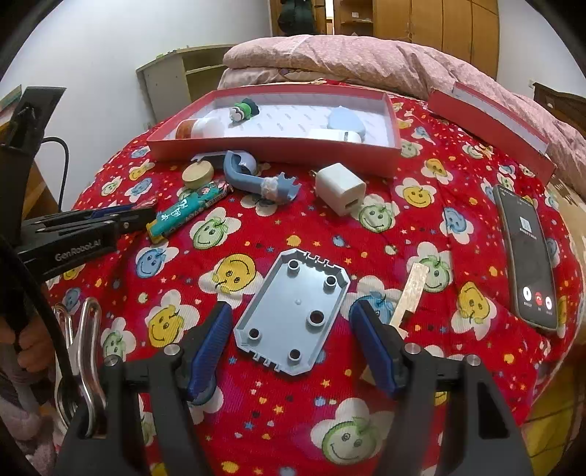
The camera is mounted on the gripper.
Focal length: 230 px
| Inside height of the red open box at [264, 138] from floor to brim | 2.9 cm |
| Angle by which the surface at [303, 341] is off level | 3° |
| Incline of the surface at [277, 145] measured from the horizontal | 82° |
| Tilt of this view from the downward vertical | 37° |
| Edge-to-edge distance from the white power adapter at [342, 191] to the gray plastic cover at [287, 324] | 4.0 cm |
